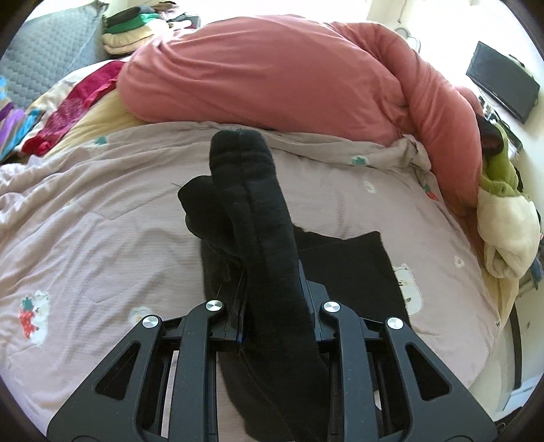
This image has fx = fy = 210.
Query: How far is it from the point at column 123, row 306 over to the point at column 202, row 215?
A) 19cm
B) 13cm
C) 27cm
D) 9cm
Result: A
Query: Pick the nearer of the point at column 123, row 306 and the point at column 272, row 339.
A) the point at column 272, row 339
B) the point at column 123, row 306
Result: A
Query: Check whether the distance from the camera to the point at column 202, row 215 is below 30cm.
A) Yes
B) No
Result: A
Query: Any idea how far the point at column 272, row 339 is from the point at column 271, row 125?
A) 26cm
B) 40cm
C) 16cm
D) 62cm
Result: B
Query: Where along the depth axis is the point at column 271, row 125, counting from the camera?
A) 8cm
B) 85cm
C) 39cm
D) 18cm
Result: C
